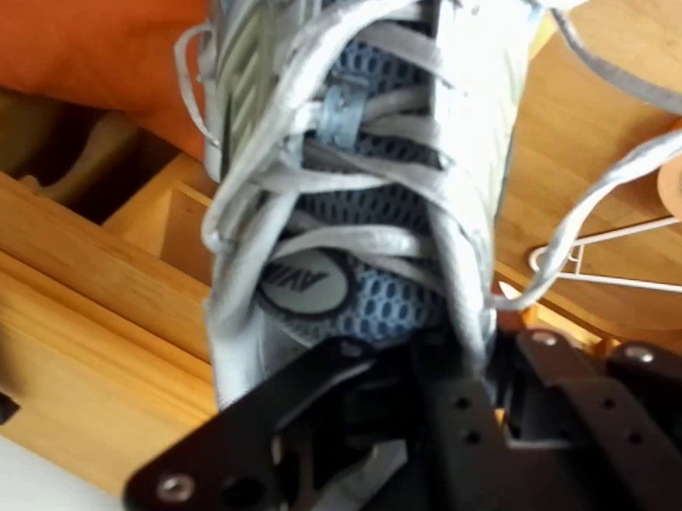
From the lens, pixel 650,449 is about 85 mm away.
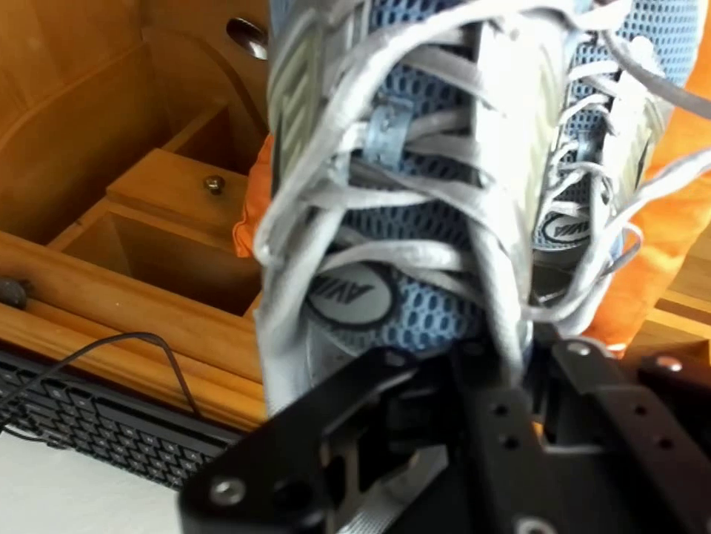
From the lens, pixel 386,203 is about 117 mm away.
